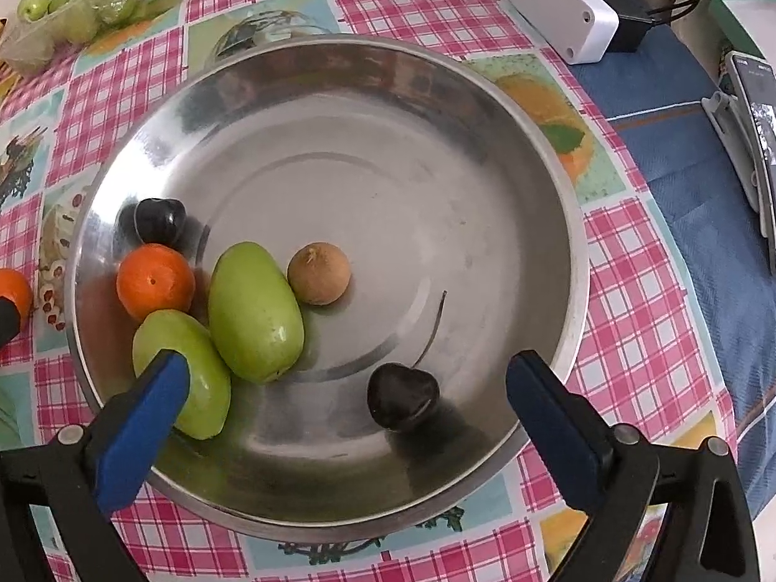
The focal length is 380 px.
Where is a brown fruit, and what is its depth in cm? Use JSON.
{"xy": [319, 273], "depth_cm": 14.9}
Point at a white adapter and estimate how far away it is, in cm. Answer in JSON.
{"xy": [556, 0], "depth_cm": 19.4}
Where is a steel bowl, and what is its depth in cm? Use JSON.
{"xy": [503, 166], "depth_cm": 16.6}
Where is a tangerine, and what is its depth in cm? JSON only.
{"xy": [156, 281], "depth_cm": 14.8}
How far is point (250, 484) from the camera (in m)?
0.12
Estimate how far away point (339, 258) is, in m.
0.15
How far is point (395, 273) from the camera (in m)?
0.17
